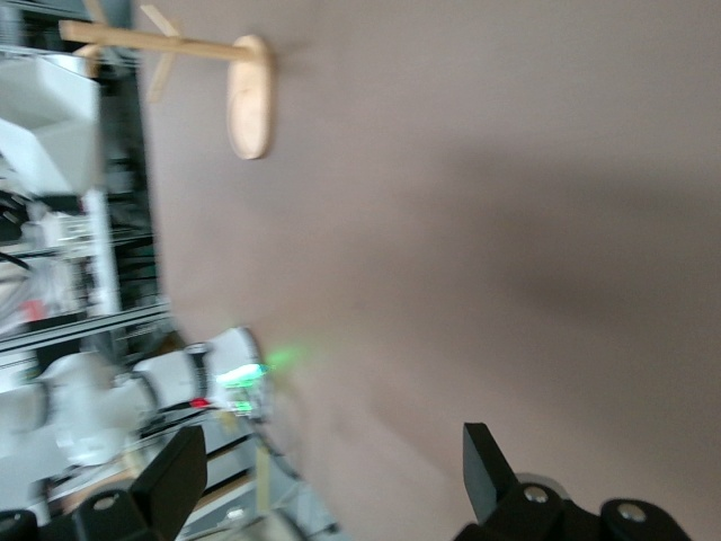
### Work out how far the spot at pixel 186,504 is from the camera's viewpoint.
Somewhere near 13.2 cm.

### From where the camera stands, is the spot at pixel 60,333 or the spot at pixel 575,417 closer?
the spot at pixel 575,417

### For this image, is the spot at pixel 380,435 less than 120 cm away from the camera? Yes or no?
Yes

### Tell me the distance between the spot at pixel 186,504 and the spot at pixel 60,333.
Estimated: 173.4 cm.

